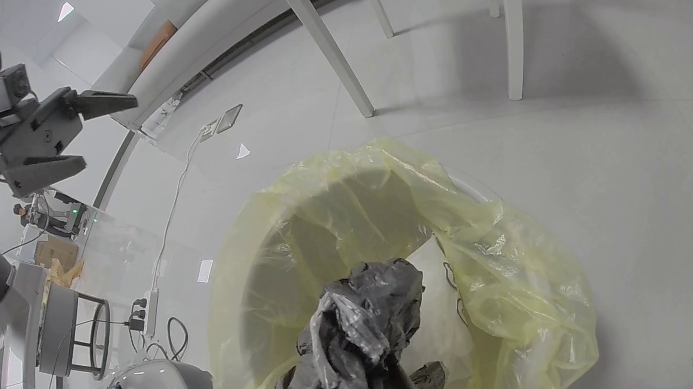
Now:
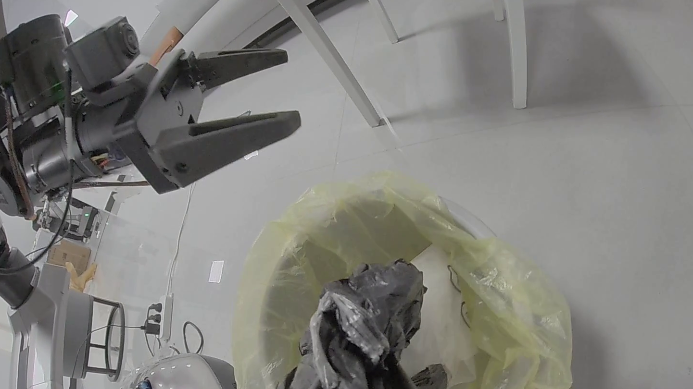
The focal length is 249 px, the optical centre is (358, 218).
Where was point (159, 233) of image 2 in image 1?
[147, 228]
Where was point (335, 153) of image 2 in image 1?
[328, 144]
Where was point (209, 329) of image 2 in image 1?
[193, 326]
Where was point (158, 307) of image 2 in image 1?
[142, 303]
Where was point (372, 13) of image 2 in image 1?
[369, 9]
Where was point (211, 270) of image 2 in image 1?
[200, 269]
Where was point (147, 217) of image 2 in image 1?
[135, 214]
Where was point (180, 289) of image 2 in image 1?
[165, 285]
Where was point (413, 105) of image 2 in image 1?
[407, 97]
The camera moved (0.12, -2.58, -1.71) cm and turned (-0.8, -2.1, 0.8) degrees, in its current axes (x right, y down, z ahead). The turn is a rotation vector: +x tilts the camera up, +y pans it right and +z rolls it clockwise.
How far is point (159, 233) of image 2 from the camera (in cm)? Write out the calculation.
In image 1: (147, 228)
Lens distortion: too large to triangulate
Depth by eye ≈ 104.3 cm
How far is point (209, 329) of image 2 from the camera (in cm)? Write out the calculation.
In image 1: (193, 326)
Lens distortion: too large to triangulate
Depth by eye ≈ 61.3 cm
